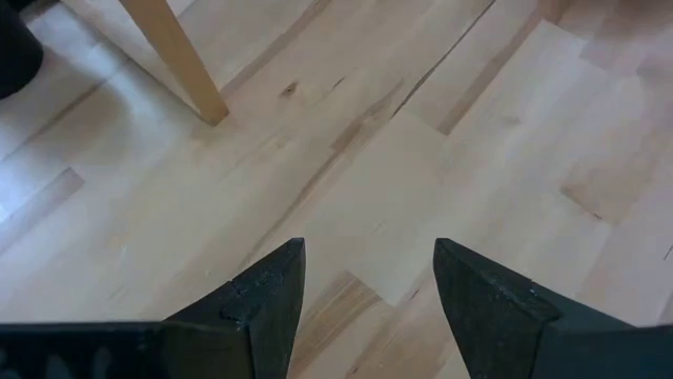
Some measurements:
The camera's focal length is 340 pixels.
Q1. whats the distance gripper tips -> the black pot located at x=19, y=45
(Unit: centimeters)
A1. about 36.3 centimetres

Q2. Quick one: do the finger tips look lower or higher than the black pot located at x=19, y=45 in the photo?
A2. lower

